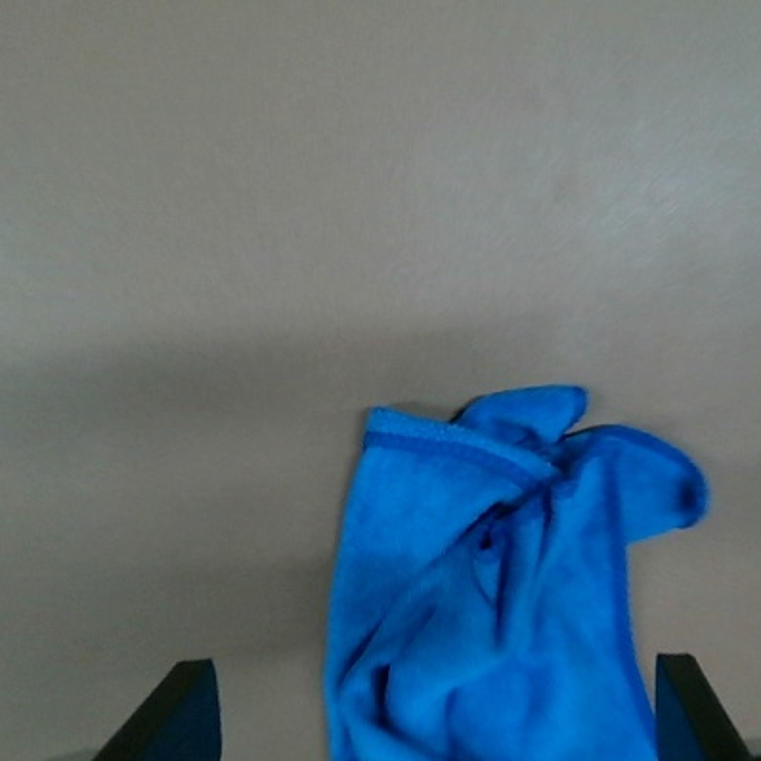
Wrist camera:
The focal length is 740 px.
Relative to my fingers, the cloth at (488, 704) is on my right.
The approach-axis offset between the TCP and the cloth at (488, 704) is 3.3in.
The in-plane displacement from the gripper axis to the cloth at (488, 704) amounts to 0.5in to the right and 2.2in down.
